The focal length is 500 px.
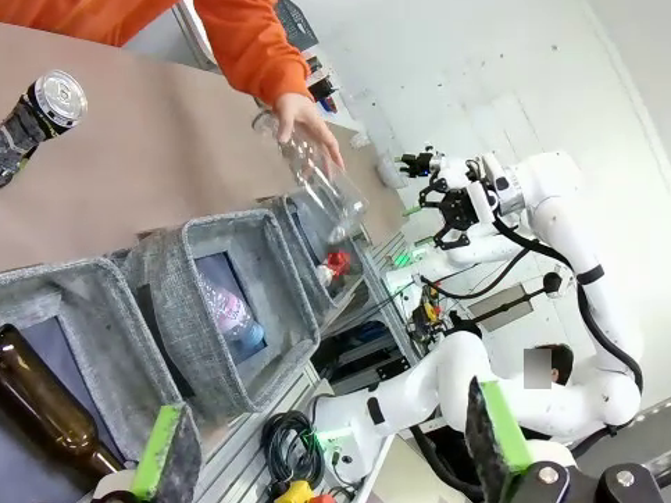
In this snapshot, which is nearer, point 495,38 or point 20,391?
point 20,391

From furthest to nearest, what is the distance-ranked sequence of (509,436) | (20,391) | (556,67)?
(556,67), (20,391), (509,436)

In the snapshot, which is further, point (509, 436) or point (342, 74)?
point (342, 74)

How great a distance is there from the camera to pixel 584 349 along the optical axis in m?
3.248

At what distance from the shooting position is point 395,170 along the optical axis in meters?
2.937

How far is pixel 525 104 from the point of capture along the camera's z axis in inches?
121.89

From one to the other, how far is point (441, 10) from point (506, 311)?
206.0 cm

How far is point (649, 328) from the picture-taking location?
3145mm

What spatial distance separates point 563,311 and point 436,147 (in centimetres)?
143.4

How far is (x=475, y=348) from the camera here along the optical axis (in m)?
0.947

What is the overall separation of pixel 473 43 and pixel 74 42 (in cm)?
300.4

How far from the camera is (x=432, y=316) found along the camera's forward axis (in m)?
2.311

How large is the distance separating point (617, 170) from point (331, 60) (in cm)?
211.2

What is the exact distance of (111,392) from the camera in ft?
1.460

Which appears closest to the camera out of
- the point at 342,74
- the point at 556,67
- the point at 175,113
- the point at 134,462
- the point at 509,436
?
the point at 509,436

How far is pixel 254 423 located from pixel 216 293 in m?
0.377

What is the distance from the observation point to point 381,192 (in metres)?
2.559

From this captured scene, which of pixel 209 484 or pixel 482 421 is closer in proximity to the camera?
pixel 482 421

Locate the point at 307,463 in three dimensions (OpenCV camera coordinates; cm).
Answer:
(-5.4, 42.1, 93.9)

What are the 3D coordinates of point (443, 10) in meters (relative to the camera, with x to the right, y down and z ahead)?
(0.740, -1.637, 3.096)

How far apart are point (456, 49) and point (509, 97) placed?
18.85 inches

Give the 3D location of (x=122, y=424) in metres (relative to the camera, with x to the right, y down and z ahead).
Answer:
(-0.206, 0.167, 0.438)

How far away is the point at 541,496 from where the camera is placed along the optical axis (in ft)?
0.275
